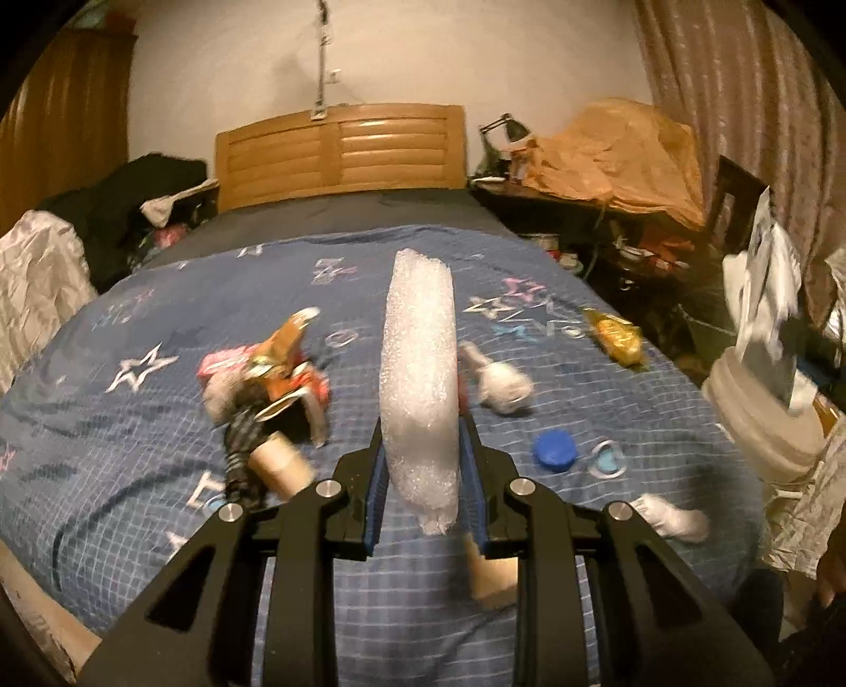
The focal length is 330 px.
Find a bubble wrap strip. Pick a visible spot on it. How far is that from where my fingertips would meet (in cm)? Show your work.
Where the fingertips would meet: at (425, 434), depth ~ 13.1 cm
Bubble wrap strip: at (418, 380), depth ~ 10.8 cm
Forward = object depth - fingertip depth = 10.8 - 13.1 = -2.3 cm
Right of the fingertips ~ -0.2 cm
Down from the fingertips ~ -2.4 cm
Straight-line distance = sqrt(forward**2 + right**2 + down**2) = sqrt((-2.3)**2 + (-0.2)**2 + (-2.4)**2) = 3.3 cm
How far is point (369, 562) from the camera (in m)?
0.19
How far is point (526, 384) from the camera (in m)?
0.30
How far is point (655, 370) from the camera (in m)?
0.35
